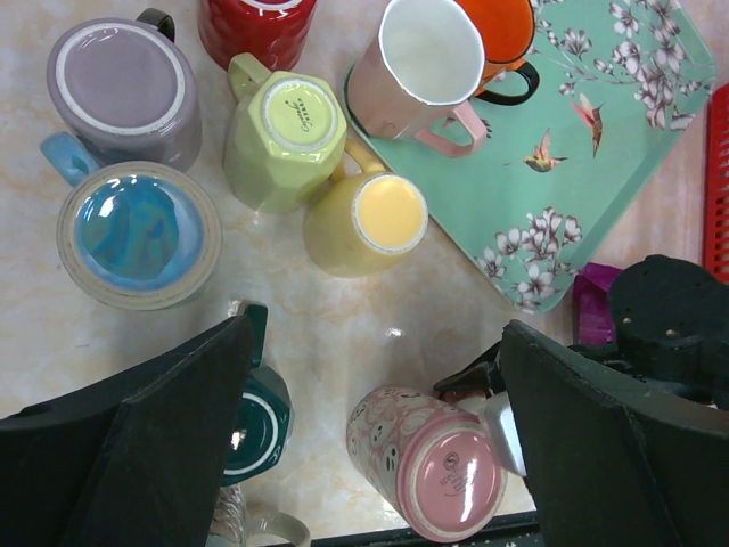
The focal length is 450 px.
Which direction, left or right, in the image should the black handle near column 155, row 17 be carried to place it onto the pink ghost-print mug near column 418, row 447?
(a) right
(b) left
a
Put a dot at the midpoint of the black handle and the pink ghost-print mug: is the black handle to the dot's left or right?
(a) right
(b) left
b
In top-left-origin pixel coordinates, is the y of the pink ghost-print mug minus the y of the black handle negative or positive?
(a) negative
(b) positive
b
